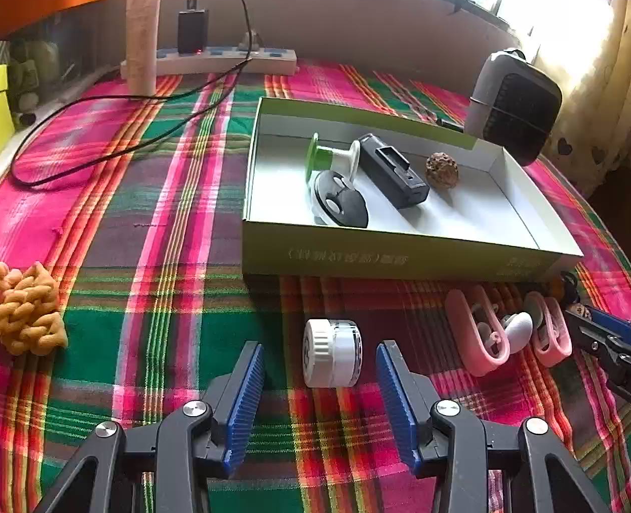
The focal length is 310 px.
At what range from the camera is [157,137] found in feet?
0.695

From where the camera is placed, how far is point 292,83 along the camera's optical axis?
350 millimetres

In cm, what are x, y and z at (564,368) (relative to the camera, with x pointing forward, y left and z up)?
(14.2, -16.2, -7.1)

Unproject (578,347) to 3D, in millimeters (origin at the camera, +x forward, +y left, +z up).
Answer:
(156, -190, -63)

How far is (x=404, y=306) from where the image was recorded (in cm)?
15.4

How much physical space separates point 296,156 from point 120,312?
0.162 m

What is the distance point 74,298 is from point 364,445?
6.02 inches

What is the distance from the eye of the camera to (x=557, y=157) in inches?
23.55

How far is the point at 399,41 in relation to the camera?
1.590 feet

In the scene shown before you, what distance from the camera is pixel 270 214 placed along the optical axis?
0.178 meters

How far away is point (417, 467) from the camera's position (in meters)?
0.061

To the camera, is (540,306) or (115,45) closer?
(540,306)

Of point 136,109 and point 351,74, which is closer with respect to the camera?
point 136,109

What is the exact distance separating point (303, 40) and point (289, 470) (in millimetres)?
603

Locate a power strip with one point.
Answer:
(220, 59)

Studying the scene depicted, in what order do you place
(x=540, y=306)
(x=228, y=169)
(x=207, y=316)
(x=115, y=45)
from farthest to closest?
(x=115, y=45)
(x=228, y=169)
(x=540, y=306)
(x=207, y=316)

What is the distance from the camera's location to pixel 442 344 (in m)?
0.143

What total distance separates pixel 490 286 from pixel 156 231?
0.205 metres
